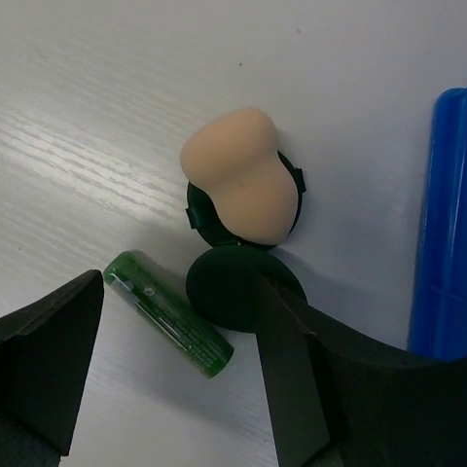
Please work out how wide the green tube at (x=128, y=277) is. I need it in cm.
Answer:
Roughly 1.7 centimetres
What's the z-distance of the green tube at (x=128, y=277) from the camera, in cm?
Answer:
Roughly 16.6 centimetres
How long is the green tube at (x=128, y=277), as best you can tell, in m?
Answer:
Roughly 0.067 metres
